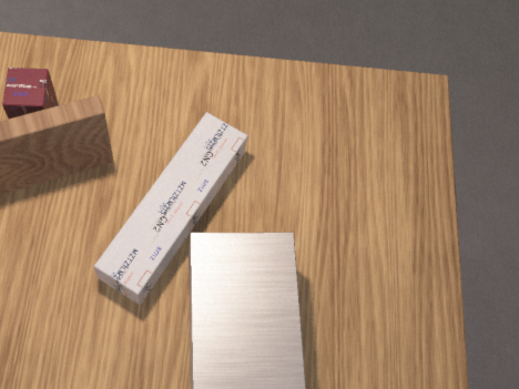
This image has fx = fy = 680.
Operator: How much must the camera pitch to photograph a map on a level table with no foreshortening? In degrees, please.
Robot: 24 deg.
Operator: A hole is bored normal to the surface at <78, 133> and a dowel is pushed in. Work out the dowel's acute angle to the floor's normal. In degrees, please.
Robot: 90 deg.
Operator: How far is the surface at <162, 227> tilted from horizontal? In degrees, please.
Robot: 0 deg.
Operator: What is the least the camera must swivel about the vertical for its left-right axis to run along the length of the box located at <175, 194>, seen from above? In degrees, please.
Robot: 60 deg.
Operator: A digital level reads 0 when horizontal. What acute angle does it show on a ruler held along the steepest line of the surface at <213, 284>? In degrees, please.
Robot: 0 deg.
